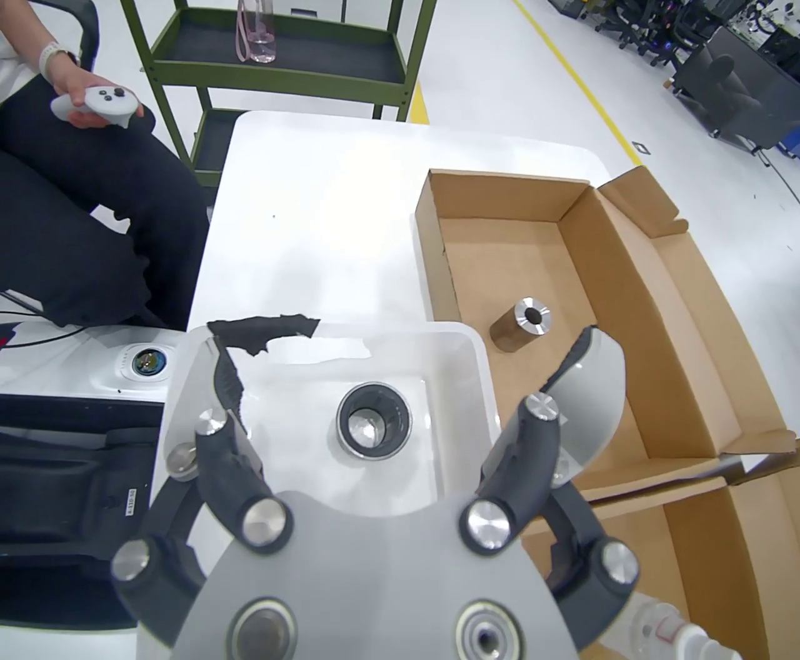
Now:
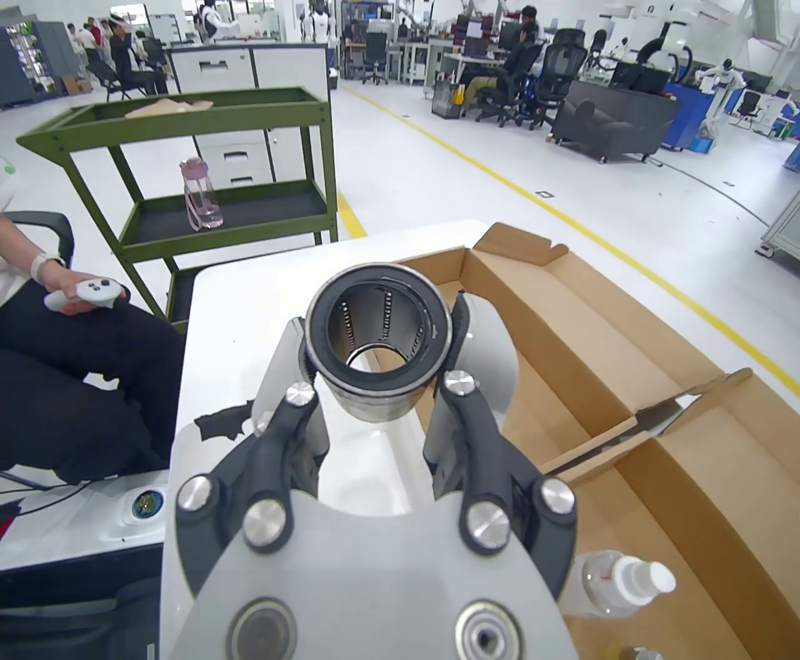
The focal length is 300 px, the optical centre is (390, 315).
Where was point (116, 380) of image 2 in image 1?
[127, 221]
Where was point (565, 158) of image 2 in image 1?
[676, 114]
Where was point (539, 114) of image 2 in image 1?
[668, 50]
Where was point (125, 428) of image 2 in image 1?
[133, 276]
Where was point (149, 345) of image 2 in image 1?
[169, 189]
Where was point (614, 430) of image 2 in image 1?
[692, 469]
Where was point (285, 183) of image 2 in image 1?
[359, 28]
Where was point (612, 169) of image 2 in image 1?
[720, 148]
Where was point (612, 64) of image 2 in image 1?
[771, 27]
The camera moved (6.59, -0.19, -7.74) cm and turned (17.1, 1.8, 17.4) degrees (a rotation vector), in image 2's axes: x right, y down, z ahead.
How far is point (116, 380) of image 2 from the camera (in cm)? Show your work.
In image 1: (127, 221)
Lens distortion: too large to triangulate
Estimated depth: about 56.0 cm
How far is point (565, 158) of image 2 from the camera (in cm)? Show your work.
In image 1: (676, 114)
Lens distortion: too large to triangulate
Estimated depth: about 271.4 cm
